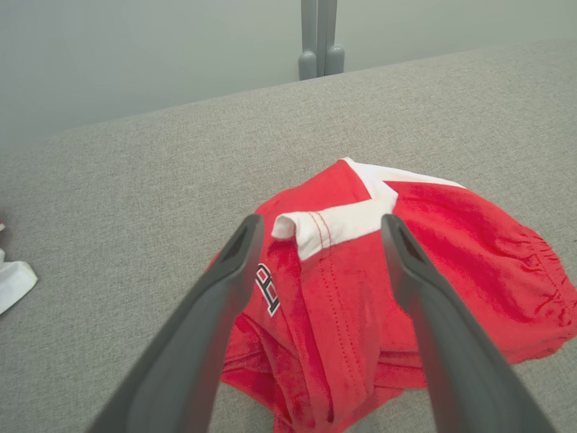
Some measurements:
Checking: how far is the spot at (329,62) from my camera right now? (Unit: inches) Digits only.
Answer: 25.6
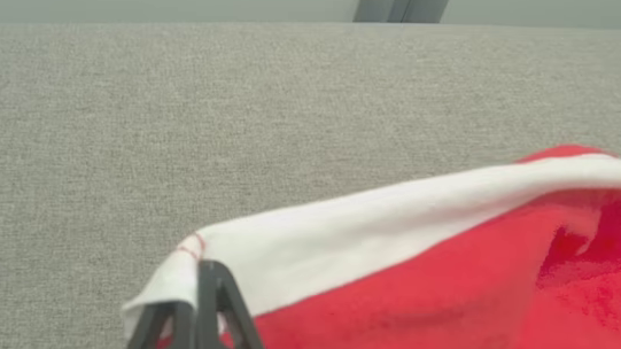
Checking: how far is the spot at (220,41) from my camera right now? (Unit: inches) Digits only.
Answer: 14.5
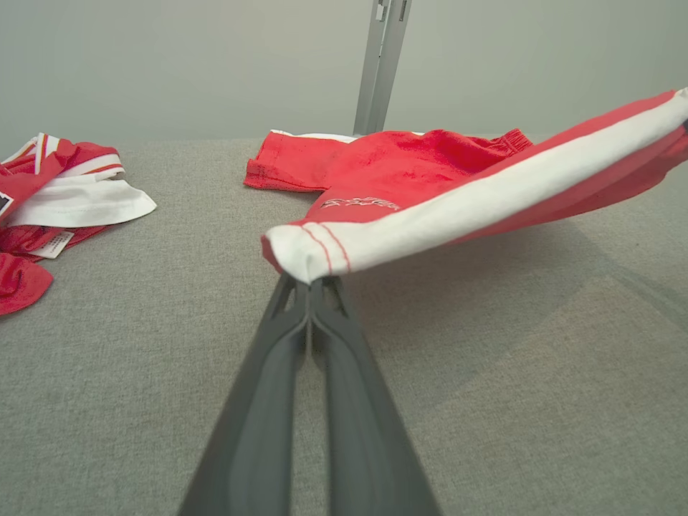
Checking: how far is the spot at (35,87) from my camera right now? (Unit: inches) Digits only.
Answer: 21.0
